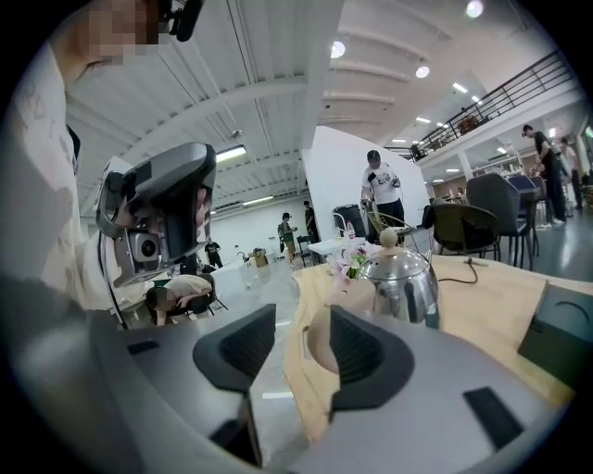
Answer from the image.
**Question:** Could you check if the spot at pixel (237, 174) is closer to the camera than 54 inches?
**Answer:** No

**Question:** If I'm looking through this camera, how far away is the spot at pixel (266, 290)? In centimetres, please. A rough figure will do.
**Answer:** 282

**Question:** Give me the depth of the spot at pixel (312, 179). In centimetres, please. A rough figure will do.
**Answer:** 282

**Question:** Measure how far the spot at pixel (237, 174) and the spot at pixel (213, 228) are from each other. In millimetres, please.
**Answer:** 2808

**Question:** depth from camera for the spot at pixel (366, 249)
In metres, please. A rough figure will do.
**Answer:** 0.37

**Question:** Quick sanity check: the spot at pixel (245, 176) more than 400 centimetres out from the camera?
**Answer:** No

